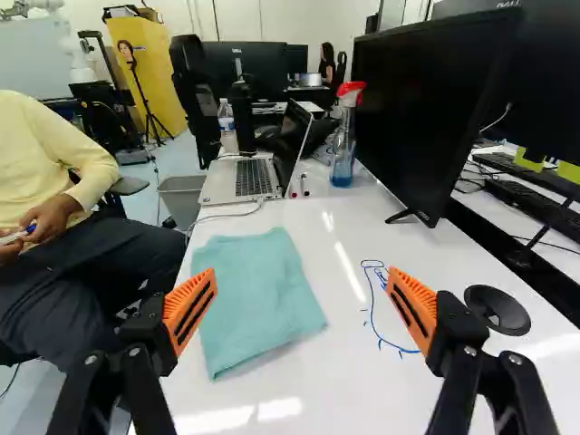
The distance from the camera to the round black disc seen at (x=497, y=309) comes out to 32.3 centimetres.
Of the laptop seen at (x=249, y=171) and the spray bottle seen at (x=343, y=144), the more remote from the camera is the laptop.
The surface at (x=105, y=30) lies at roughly 299.8 centimetres from the camera.
